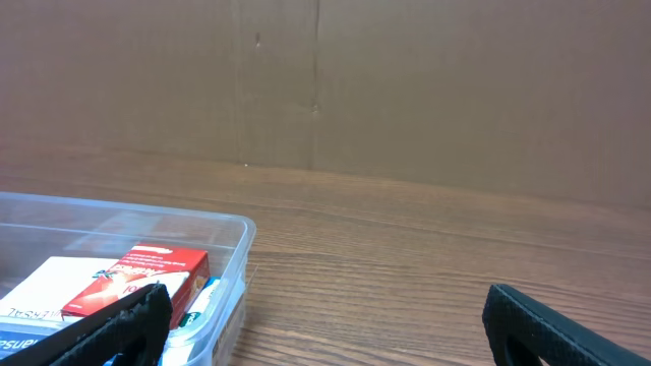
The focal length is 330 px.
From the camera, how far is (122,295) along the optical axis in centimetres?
24.3

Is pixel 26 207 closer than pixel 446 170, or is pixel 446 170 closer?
pixel 26 207

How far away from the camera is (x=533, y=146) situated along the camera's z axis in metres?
0.56

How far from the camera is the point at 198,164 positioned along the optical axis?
0.64 m

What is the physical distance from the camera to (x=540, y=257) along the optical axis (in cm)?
42.5

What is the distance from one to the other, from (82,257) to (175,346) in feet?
0.67

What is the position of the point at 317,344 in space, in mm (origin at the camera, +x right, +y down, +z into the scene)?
(-4, 145, 293)

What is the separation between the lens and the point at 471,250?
0.43 meters

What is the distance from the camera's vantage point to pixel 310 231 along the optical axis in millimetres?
455

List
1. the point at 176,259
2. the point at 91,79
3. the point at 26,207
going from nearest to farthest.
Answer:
the point at 176,259
the point at 26,207
the point at 91,79

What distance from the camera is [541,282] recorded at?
15.12 inches

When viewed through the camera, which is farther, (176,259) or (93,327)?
(176,259)

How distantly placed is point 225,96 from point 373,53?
0.28 metres

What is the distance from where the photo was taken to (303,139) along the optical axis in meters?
0.62

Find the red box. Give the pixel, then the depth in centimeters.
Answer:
(137, 277), 26.2 centimeters

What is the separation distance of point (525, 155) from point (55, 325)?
64.8cm

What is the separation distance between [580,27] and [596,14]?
2.3 cm

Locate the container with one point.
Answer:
[236,249]

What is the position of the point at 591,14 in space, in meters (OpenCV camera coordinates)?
(0.387, -0.241, 0.471)
